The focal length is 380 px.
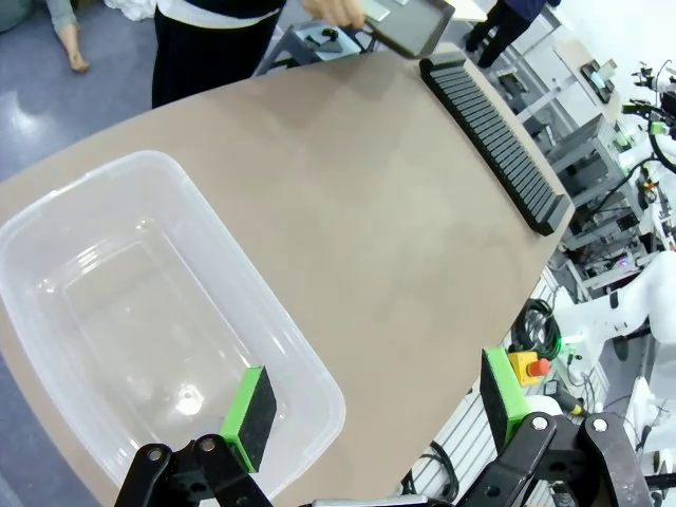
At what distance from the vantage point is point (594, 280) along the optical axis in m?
2.500

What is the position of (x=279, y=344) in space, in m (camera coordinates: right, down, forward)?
(-0.057, 0.084, 0.365)

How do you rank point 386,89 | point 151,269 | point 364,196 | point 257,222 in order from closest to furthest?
point 151,269 → point 257,222 → point 364,196 → point 386,89

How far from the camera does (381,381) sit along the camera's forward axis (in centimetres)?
48.4

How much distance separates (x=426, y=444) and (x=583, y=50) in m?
3.003

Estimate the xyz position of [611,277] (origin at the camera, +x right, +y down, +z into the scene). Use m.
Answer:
(2.080, 0.138, 2.402)

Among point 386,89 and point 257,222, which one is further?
point 386,89

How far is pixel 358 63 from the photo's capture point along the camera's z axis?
699mm

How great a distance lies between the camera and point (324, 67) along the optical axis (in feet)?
2.127

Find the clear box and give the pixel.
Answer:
(281,318)

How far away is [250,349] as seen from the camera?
41.7 centimetres

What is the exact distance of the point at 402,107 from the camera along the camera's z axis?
0.712 meters

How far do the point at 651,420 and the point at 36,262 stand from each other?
158.3cm

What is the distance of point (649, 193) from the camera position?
1.944 metres

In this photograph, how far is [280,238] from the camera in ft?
1.597

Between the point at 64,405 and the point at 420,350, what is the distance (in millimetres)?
449

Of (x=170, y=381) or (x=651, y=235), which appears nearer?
(x=170, y=381)

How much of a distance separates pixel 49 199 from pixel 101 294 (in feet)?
0.414
